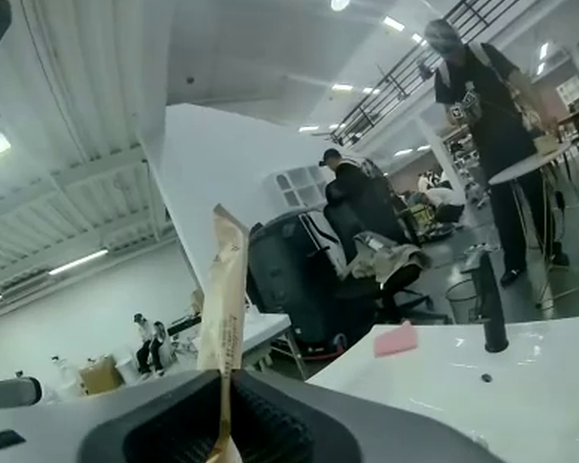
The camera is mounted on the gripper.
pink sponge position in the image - (399, 341)
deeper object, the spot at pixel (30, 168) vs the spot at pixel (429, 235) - the spot at pixel (429, 235)
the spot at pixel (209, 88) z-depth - 5.7 metres
